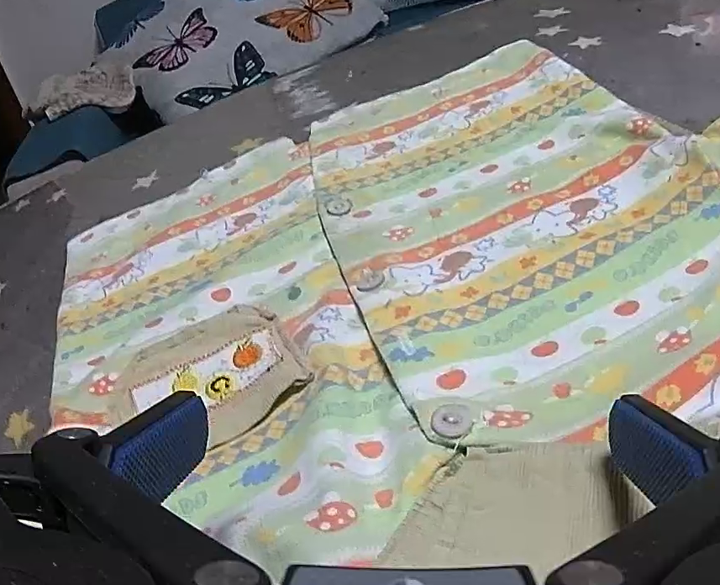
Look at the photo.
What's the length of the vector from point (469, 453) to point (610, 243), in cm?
11.3
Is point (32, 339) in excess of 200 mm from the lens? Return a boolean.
True
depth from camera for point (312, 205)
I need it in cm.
33.5
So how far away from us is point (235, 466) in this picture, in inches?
8.0
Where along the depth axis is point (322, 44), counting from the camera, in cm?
142.8
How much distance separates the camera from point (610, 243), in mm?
235
